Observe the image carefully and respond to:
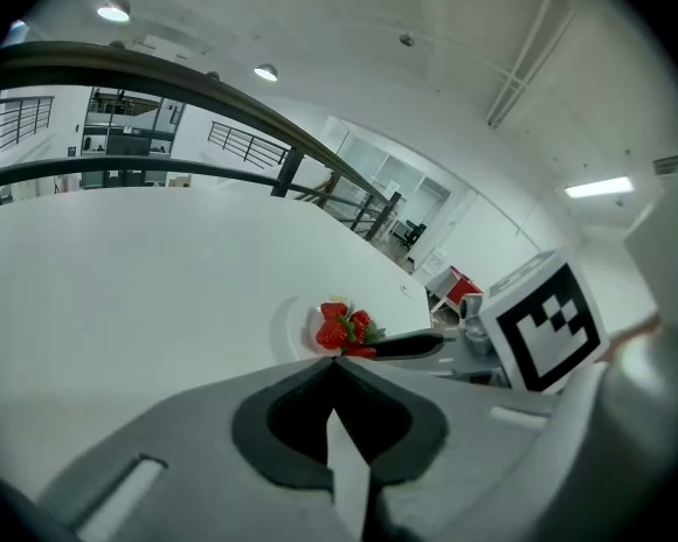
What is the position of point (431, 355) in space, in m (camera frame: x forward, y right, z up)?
(0.124, 0.074, -0.067)

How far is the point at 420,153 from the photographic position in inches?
111.82

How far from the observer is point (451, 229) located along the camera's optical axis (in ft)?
10.087

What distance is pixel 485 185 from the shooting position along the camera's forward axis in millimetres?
2485

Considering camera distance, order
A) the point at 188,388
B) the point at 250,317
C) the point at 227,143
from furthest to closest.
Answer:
the point at 227,143 → the point at 250,317 → the point at 188,388

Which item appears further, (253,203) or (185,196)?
(253,203)

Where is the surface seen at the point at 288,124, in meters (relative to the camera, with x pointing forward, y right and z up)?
(0.493, -0.173, 0.512)

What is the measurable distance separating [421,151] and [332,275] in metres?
3.711

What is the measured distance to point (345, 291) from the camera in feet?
1.032

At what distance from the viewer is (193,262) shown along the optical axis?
17.8 centimetres

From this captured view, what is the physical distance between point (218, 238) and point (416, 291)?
553 mm

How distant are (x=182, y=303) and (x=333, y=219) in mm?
662

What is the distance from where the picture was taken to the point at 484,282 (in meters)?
2.869

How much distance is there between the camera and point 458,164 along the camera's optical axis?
2.594 metres

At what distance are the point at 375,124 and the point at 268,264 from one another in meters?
4.134

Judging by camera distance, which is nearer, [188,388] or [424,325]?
[188,388]

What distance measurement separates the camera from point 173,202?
0.236m

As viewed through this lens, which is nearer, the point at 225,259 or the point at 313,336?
the point at 313,336

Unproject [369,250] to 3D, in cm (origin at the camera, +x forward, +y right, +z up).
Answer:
(63.7, 11.3, 7.5)

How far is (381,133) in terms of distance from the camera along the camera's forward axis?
9.808 ft

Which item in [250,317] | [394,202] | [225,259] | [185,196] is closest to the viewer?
[250,317]

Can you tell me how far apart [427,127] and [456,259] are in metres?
2.614

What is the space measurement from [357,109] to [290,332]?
4.584 metres
